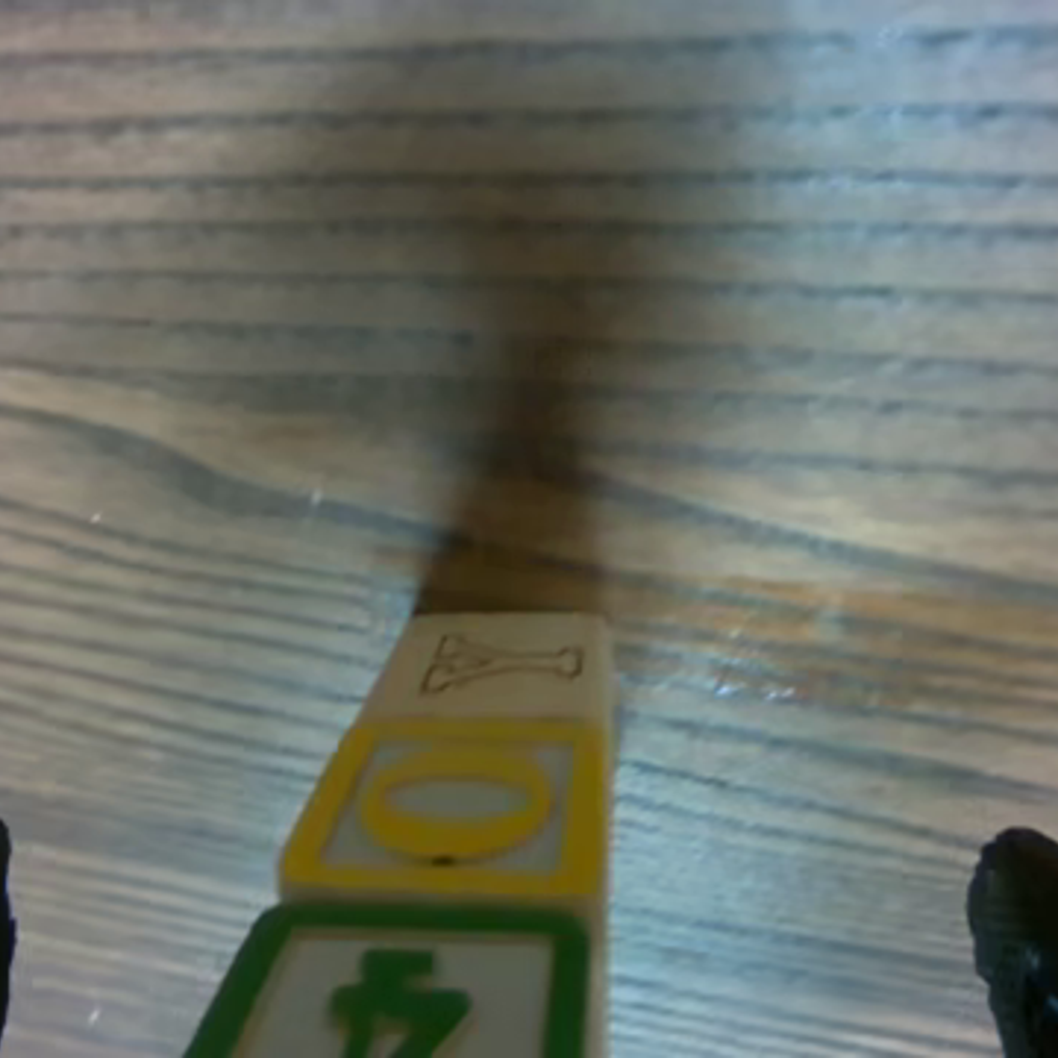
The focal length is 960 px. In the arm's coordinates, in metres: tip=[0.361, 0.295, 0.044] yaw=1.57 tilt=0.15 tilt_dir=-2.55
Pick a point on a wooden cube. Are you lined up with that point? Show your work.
Wooden cube: pixel (360, 980)
Where the gripper would land: (546, 659)
Offset right in the image ≈ -0.011 m
Offset up in the image ≈ 0.005 m (measured parallel to the ground, though from here the point appears below the landing spot)
Image right, in the arm's axes = (cos(yaw), sin(yaw)) = (cos(1.57), sin(1.57)) = (0.001, 1.000)
Image up, in the arm's axes = (-sin(yaw), cos(yaw)) = (-1.000, 0.001)
Move = offset right × image right + offset up × image up = -0.011 × (0.001, 1.000) + 0.005 × (-1.000, 0.001) = (-0.005, -0.011) m
Goal = tip + move = (0.361, 0.295) + (-0.005, -0.011) = (0.356, 0.284) m
Length of the move = √((-0.005)² + (-0.011)²) = 0.012 m
Lined up (within 0.02 m)? 0.012 < 0.02, so yes
